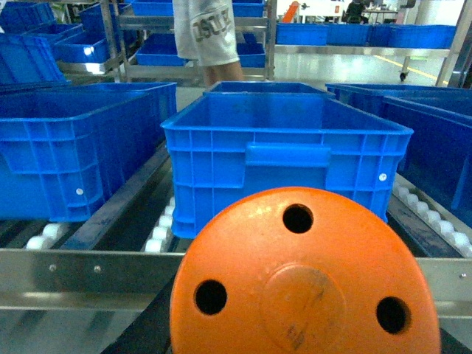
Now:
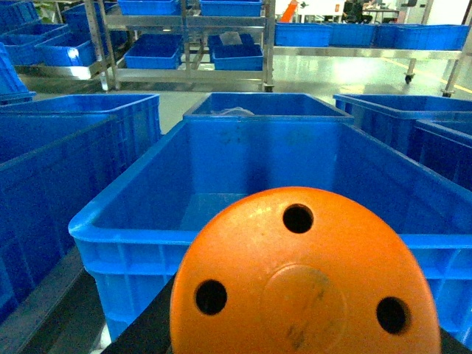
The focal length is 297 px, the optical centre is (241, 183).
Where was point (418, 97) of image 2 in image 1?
[398, 85]
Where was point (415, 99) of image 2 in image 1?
[396, 88]
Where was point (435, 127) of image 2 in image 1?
[397, 100]
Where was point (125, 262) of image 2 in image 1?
[192, 143]
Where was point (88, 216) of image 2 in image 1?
[169, 123]
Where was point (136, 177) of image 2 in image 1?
[185, 115]
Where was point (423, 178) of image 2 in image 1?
[370, 120]
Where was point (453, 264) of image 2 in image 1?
[366, 146]
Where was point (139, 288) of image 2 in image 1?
[196, 162]
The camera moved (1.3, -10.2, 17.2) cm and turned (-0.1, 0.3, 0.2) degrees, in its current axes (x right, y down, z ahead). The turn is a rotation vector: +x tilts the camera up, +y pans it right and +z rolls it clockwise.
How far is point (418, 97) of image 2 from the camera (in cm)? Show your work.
Match in image 1: (398, 85)
Lens distortion: small
Without the rotation = (398, 85) rotated by (0.1, -0.3, -0.2) degrees = (396, 84)
Disparity in x = 396 - 418 = -22 px
Pixels from centre = 396 - 241 = 155 px
Depth = (focal length * move right - pixels from centre * move ahead) / disparity = (297 * 1.3 - 155 * 17.2) / (-22) = (386.1 - 2666) / (-22) = -2279.9 / (-22) = 103.6 cm
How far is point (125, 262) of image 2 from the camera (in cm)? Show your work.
Match in image 1: (192, 143)
Lens distortion: small
Without the rotation = (192, 143) rotated by (0.1, -0.3, -0.2) degrees = (190, 143)
Disparity in y = 143 - 262 = -119 px
Pixels from centre = 143 - 183 = -40 px
Depth = (focal length * move down - pixels from centre * move ahead) / disparity = (297 * (-10.2) - (-40) * 17.2) / (-119) = (-3029.4 - (-688)) / (-119) = -2341.4 / (-119) = 19.7 cm
